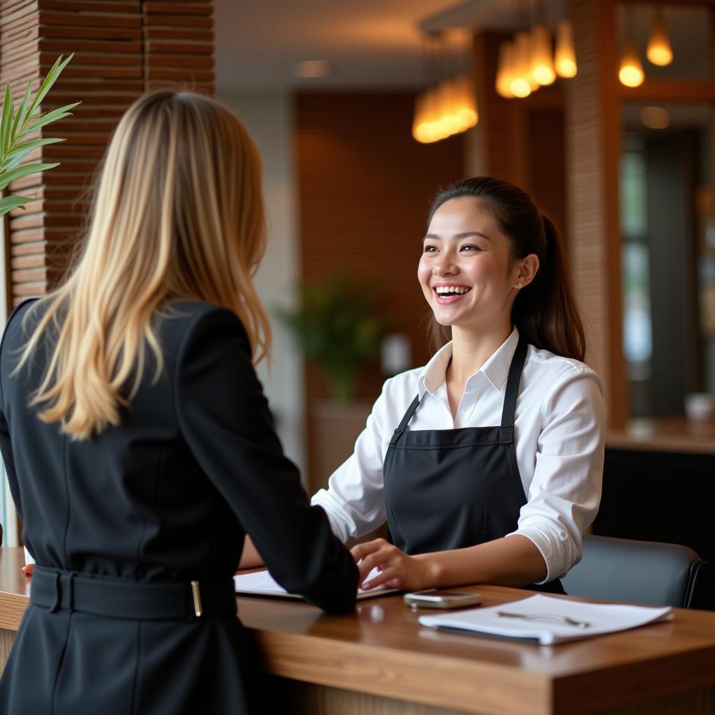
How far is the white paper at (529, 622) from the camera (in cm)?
171.9
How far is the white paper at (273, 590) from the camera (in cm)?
207.4
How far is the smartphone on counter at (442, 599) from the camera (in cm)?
188.3
